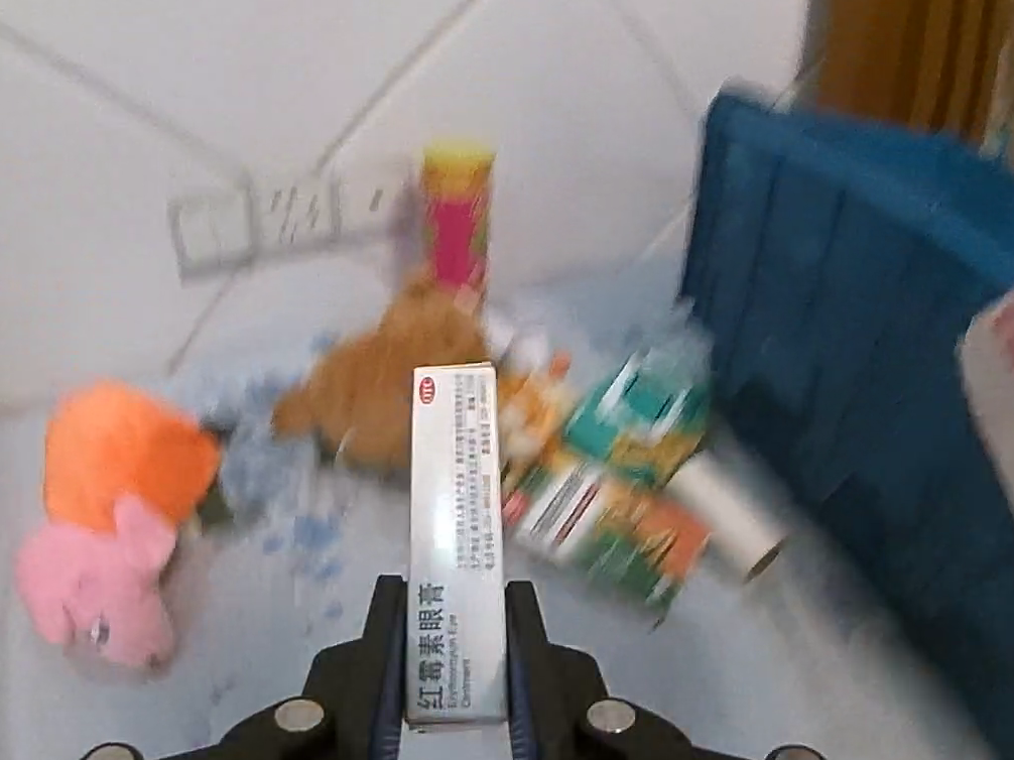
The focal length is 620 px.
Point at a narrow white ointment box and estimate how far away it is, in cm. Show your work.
Pixel: (456, 505)
Edges: (409, 545), (503, 545)
Size in pixels = 503 − 409 = 94 px
True size ≈ 1.8 cm
Depth = focal length × true size ÷ size in pixels = 620 × 1.8 ÷ 94 = 11.9 cm
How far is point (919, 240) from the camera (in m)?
0.25
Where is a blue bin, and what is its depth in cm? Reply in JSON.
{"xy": [874, 324], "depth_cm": 29.8}
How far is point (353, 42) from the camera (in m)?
0.49
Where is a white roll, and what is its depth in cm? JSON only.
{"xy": [738, 535], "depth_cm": 39.9}
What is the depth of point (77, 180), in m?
0.46
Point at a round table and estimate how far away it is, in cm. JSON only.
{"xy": [64, 730], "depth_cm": 31.2}
